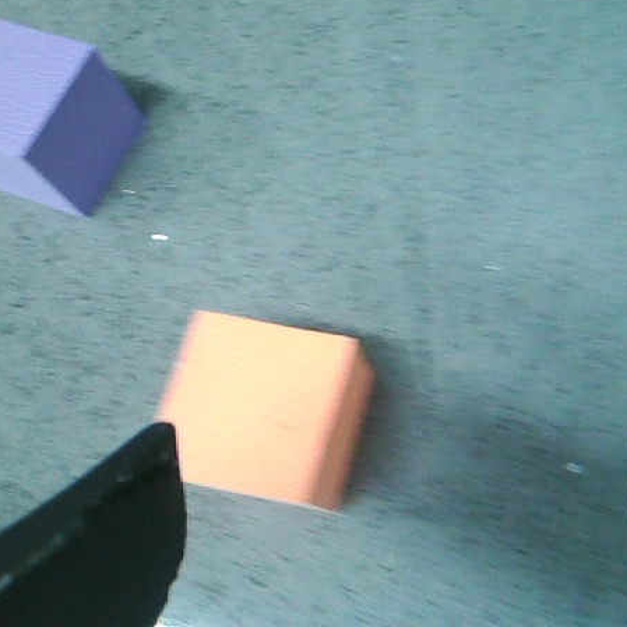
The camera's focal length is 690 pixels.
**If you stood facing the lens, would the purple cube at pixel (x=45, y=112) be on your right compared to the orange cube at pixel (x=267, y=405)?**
yes

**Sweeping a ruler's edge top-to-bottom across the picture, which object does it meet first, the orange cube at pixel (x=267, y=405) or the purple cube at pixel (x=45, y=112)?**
the purple cube

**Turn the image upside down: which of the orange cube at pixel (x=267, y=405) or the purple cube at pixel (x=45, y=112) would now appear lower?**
the purple cube

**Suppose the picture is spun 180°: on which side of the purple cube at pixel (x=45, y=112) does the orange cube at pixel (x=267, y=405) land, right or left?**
left

